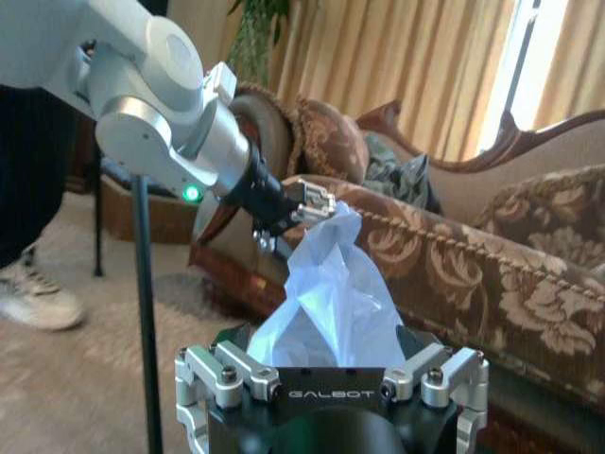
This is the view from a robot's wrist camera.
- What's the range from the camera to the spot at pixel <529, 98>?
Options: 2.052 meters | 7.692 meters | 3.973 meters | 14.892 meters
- 2.052 meters
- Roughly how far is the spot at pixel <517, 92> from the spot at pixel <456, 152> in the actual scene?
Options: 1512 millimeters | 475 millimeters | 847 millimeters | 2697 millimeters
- 475 millimeters
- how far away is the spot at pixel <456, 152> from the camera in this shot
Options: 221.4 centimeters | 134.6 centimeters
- 221.4 centimeters
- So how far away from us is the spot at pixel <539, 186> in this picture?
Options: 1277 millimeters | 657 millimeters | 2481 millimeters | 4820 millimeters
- 1277 millimeters
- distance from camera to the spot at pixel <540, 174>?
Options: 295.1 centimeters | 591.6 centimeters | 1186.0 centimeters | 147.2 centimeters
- 147.2 centimeters
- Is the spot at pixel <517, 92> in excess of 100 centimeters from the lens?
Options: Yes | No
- Yes
